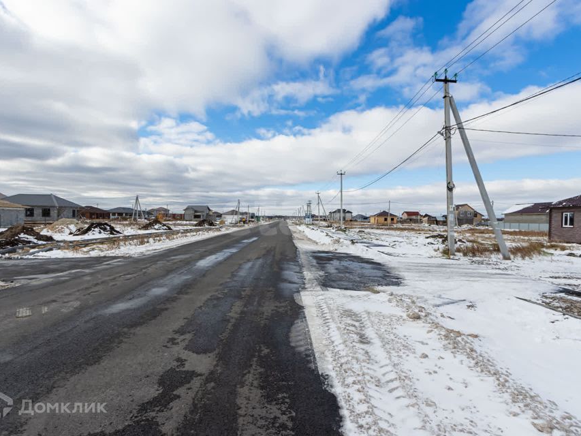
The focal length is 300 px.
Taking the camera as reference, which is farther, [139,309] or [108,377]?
[139,309]

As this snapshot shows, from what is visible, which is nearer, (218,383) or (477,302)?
(218,383)

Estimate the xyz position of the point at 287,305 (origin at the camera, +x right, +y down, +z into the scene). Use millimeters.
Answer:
(-70, 1852, 6338)

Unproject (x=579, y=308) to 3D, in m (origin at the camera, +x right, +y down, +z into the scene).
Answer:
(6.06, 1.92, 6.26)

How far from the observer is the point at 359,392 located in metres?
3.11

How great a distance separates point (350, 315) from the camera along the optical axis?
564 centimetres

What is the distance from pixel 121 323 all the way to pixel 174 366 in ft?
6.78

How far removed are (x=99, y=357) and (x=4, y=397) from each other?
95 cm

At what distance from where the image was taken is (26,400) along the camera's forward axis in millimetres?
2950

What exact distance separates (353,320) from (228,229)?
45.2m

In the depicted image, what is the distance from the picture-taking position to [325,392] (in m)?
3.12

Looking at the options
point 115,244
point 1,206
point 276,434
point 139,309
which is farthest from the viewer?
point 1,206

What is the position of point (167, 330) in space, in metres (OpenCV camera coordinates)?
(-1.98, 1.82, 4.88)

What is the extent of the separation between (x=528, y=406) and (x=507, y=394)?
0.70 feet

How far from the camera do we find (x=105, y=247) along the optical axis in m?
17.5

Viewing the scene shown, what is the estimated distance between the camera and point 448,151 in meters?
14.9

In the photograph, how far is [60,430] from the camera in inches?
99.2

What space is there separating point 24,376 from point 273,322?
3.27 meters

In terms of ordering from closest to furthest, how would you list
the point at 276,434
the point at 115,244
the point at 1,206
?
the point at 276,434 → the point at 115,244 → the point at 1,206

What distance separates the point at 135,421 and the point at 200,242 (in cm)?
2032

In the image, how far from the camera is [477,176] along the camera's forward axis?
14212 mm

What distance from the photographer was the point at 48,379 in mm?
3310
